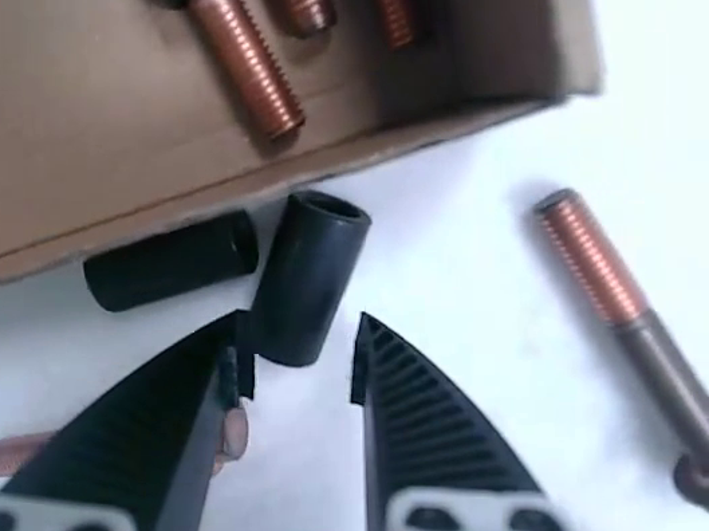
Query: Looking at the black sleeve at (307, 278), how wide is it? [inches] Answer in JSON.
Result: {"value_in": 0.7}
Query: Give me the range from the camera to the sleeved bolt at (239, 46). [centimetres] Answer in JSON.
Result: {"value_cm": 11.8}
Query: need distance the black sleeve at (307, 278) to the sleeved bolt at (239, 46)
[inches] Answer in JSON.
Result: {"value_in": 1.9}
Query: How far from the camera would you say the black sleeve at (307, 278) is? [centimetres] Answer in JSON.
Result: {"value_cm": 12.4}
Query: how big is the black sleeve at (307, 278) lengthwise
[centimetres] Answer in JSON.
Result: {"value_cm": 3.9}
